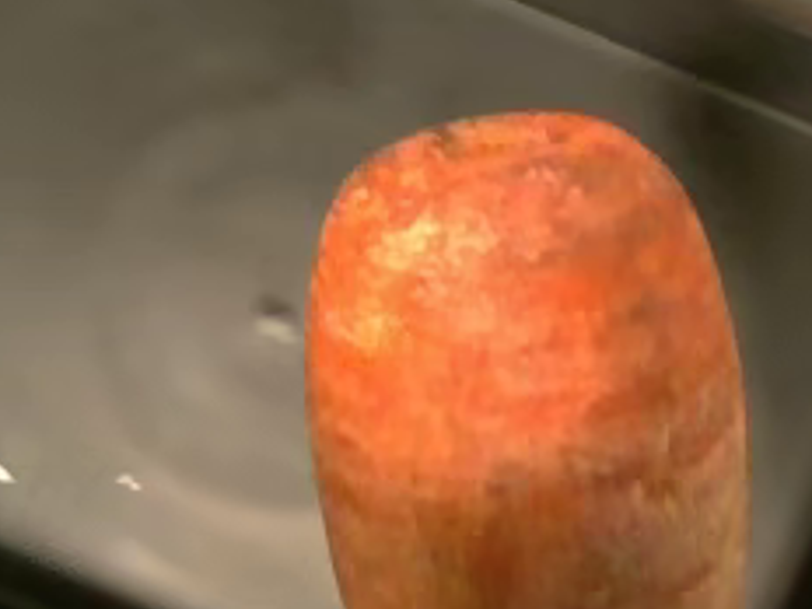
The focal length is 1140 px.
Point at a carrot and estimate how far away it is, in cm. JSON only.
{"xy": [523, 355], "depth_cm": 6.5}
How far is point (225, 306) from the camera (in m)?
0.251
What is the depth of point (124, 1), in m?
0.247
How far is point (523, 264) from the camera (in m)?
0.066
